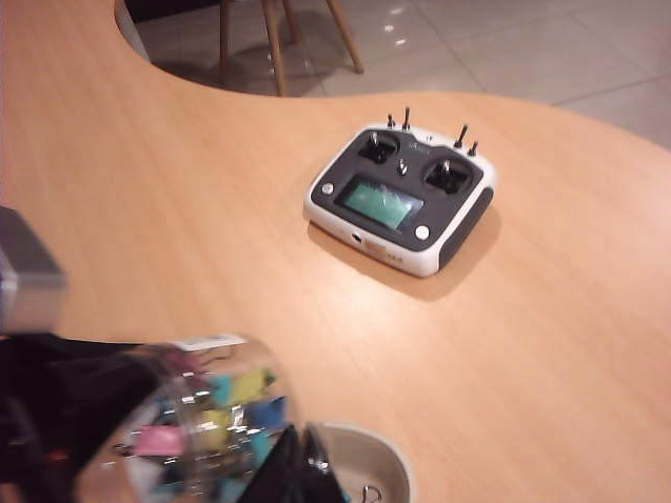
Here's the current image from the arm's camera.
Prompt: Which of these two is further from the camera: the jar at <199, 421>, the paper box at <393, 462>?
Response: The paper box is the more distant one.

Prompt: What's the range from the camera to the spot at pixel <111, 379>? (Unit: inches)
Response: I'd estimate 9 inches.

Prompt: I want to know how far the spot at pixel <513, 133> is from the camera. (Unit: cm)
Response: Roughly 60 centimetres.

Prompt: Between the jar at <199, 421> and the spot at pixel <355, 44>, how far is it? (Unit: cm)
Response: It's about 234 centimetres.

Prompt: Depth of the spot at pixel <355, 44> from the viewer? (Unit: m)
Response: Maybe 2.29 metres.

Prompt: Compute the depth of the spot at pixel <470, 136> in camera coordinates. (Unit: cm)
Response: 61 centimetres from the camera.

